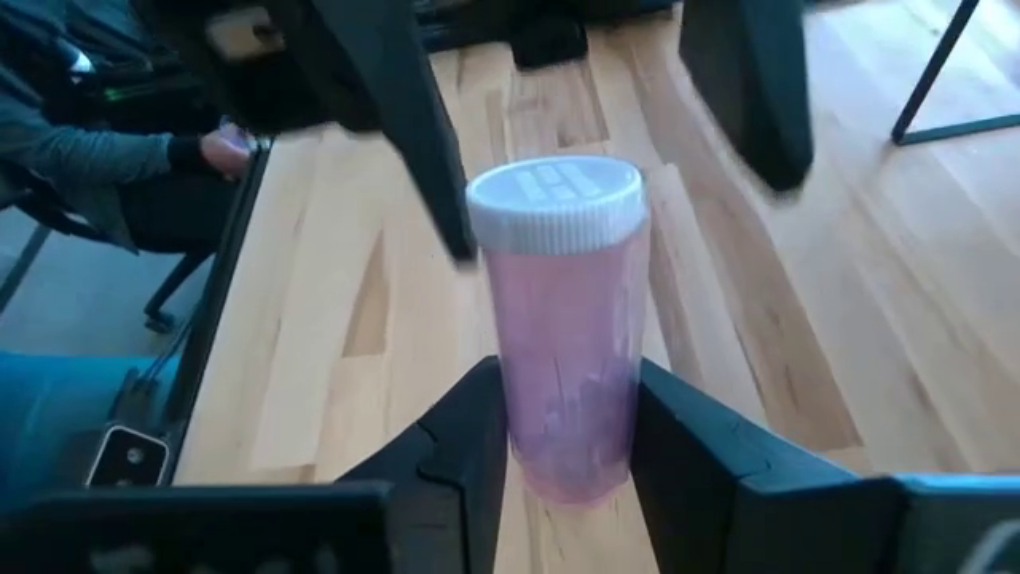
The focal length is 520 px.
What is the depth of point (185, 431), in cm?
33.6
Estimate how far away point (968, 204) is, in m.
0.345
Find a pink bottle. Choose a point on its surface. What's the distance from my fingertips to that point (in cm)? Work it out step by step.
Where the fingertips would meet: at (570, 374), depth ≈ 10.9 cm
Pink bottle: at (558, 208), depth ≈ 7.0 cm
Forward = object depth − fingertip depth = 7.0 − 10.9 = -3.9 cm
Right of the fingertips ≈ -0.5 cm
Down from the fingertips ≈ -2.9 cm
Total distance = √(forward² + right² + down²) = √((-3.9)² + (-0.5)² + (-2.9)²) = 4.9 cm
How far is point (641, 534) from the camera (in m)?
0.264
